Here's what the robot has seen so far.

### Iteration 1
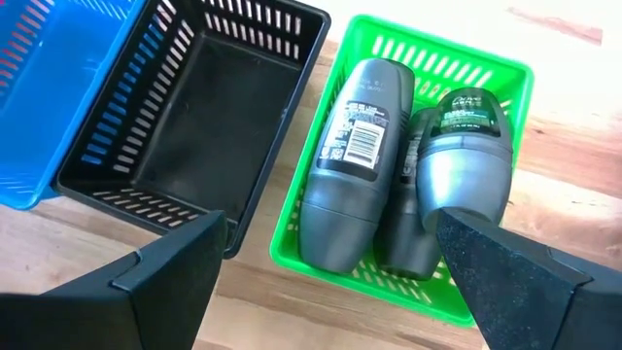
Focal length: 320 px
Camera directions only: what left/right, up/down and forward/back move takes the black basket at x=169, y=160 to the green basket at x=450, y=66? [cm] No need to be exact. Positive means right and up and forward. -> (19, 6, -3)

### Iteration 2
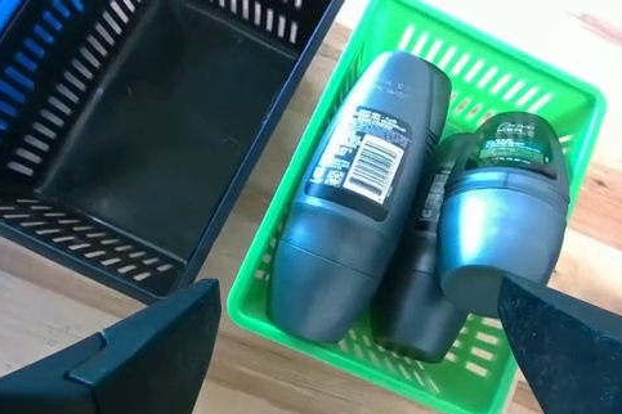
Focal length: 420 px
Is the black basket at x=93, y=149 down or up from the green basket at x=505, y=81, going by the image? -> down
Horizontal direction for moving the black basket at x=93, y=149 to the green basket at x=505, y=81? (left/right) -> right
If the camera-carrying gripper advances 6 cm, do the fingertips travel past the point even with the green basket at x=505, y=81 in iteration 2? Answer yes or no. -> no

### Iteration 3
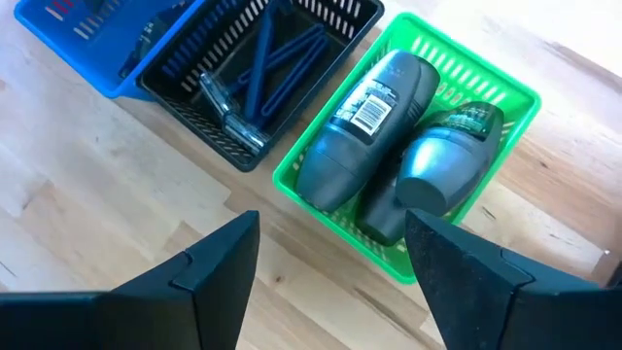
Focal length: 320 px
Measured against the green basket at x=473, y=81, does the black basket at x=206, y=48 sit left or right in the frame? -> left
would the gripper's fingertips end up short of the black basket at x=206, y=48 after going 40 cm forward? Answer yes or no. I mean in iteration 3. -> no
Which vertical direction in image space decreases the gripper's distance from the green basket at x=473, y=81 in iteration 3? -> up
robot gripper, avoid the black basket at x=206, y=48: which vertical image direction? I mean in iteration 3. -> down
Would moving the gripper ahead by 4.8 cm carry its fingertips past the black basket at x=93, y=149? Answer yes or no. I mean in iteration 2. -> no
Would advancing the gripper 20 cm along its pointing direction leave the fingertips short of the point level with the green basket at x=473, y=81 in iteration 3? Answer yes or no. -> no
